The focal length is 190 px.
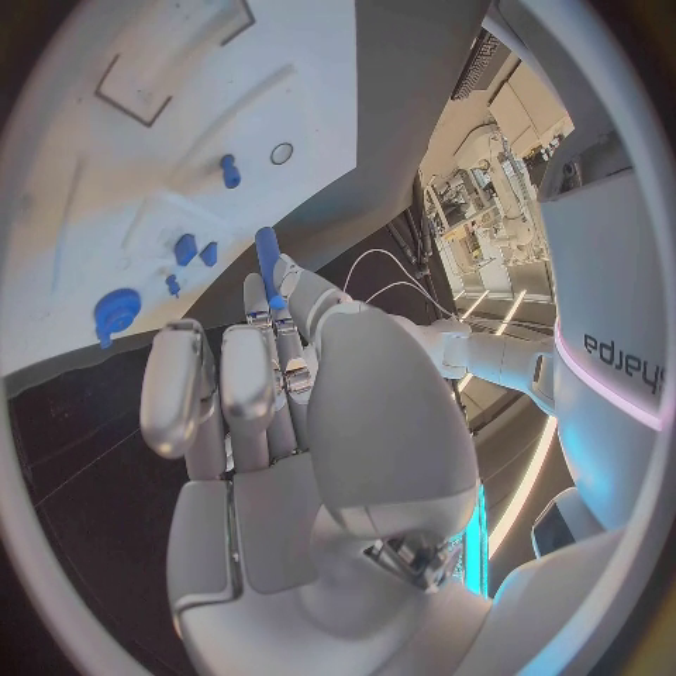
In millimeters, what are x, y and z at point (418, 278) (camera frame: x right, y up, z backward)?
(314, 170, -627)

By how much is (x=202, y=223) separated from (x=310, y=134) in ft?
0.414

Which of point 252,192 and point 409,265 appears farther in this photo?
point 409,265

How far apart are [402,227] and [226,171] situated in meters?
0.669

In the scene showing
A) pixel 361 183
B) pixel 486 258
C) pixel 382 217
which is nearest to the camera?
pixel 361 183

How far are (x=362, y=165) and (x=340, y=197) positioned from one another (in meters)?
0.065

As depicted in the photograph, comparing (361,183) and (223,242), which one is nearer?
(223,242)

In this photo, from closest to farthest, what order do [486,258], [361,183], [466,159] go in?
[361,183]
[466,159]
[486,258]

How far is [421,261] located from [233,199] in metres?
0.634

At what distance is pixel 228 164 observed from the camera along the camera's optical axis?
0.110 meters

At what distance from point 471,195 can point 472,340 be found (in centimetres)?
338.4

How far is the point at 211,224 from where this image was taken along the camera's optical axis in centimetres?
16.4

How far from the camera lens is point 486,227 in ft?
7.474

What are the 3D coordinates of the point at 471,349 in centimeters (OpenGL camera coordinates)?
(31.4, -2.3, -36.0)

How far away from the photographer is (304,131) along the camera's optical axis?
0.133m

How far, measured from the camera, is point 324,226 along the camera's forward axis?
0.360m

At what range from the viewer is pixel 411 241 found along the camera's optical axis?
64.2 cm

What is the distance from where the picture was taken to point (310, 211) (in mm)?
279

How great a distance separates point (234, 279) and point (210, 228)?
17.0cm

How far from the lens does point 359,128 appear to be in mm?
162

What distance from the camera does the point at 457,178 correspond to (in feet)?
7.736

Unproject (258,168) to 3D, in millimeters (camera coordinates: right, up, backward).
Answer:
(-66, 124, -140)
